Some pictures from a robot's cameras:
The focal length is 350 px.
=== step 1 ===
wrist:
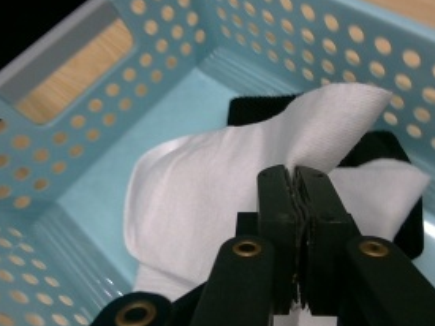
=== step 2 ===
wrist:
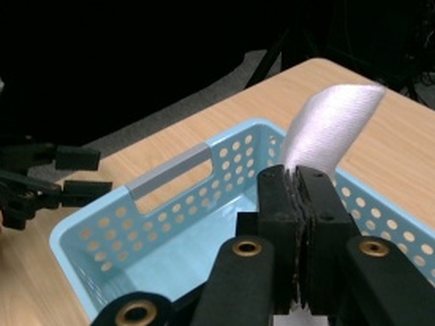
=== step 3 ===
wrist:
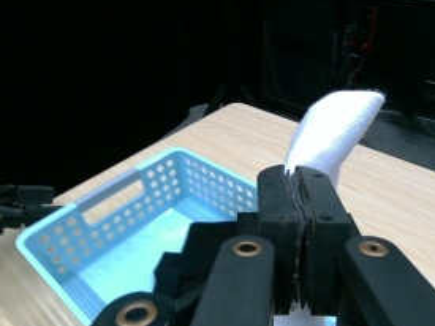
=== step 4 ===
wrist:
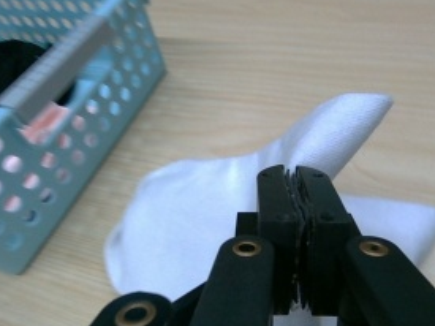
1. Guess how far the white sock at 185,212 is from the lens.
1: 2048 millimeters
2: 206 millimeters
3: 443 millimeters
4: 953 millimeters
2
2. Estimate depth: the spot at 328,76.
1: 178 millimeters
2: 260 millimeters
2
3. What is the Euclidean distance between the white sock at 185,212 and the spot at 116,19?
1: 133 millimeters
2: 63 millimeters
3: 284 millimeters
1
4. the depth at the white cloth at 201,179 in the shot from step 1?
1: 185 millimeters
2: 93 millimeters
1
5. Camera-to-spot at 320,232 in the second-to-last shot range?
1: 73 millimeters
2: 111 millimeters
1
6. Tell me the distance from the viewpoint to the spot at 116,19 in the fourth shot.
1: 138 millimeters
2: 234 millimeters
2
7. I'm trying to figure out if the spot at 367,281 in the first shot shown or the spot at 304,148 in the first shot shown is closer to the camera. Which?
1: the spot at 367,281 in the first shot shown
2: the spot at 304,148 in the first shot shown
1
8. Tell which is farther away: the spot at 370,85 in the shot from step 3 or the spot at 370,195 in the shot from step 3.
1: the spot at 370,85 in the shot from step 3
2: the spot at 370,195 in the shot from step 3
1
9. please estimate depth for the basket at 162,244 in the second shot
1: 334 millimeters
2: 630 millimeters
1
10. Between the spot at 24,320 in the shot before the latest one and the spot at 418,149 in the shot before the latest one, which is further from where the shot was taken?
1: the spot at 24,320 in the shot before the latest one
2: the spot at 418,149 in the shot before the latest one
2
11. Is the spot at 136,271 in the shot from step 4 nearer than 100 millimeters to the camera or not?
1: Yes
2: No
2
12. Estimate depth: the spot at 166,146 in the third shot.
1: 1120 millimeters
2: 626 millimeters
2
